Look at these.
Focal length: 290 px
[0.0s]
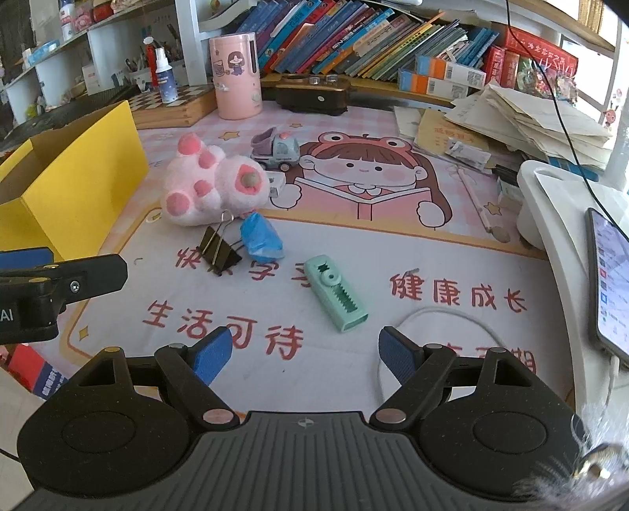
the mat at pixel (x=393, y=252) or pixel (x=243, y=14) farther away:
pixel (x=243, y=14)
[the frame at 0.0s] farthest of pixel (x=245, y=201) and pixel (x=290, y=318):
pixel (x=245, y=201)
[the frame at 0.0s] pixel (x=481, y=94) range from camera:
43 cm
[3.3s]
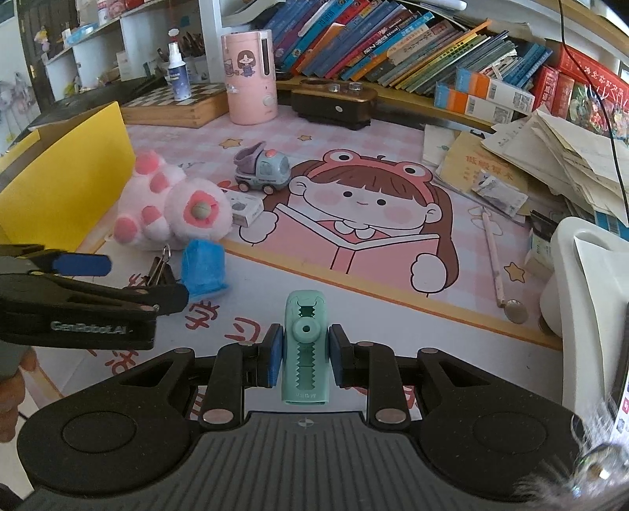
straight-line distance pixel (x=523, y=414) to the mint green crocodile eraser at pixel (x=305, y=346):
10 cm
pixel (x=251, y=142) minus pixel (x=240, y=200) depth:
12 cm
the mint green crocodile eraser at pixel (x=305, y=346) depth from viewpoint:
13 cm
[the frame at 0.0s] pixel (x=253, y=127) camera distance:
46 cm
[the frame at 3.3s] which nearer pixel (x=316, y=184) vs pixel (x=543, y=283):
pixel (x=543, y=283)
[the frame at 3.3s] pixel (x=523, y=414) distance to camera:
5 cm
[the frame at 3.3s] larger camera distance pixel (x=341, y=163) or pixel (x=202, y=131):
pixel (x=202, y=131)
